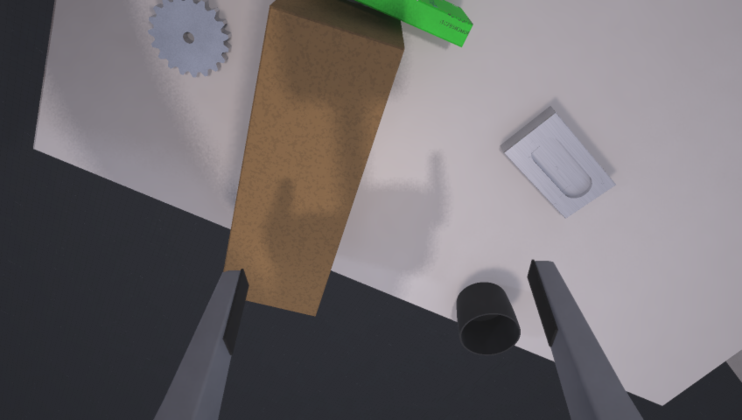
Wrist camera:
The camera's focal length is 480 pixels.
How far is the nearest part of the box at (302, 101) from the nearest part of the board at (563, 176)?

4 inches

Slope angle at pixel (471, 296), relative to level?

85 deg

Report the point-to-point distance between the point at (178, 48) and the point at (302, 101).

4 inches

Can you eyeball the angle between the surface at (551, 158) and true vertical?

90 deg

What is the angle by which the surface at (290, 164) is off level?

0 deg

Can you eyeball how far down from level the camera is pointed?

57 deg

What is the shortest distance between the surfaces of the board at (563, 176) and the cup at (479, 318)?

3 inches

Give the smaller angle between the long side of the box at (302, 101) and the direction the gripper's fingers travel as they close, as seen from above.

71 deg

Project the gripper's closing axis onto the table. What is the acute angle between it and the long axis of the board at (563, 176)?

47 deg

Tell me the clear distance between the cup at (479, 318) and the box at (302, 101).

5 inches

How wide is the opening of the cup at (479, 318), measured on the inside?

2 inches

